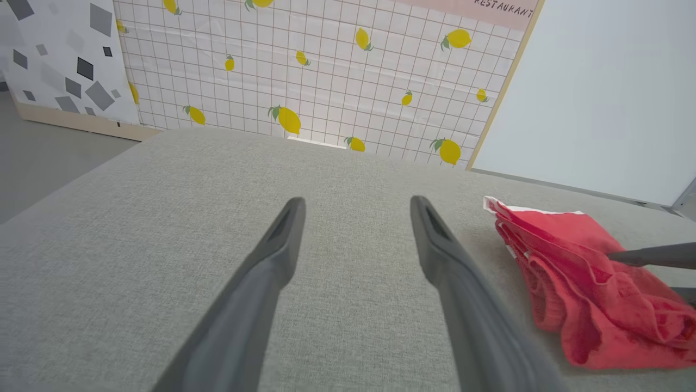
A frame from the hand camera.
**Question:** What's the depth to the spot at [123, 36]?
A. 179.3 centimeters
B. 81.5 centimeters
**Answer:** B

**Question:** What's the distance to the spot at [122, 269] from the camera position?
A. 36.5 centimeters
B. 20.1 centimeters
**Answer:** B

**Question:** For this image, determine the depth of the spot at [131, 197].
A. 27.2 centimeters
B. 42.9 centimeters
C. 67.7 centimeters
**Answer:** A

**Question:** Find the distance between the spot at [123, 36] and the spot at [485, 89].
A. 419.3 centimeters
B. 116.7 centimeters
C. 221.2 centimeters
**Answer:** B

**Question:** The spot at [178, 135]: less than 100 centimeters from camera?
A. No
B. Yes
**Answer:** B

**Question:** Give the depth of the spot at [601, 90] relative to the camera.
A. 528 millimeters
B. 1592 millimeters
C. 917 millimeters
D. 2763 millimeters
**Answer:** C

